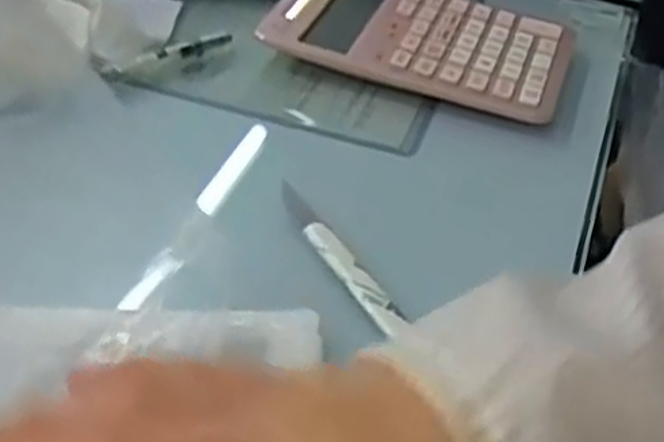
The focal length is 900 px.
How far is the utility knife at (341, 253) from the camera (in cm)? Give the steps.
Opposite edges: (281, 187), (399, 332)
Physical size across the line of sight ≈ 8.3 cm
Size in pixels = sqrt((399 - 281)^2 + (332 - 187)^2) = 187 px
Depth = focal length * physical size / size in pixels = 900 * 8.3 / 187 = 39.9 cm
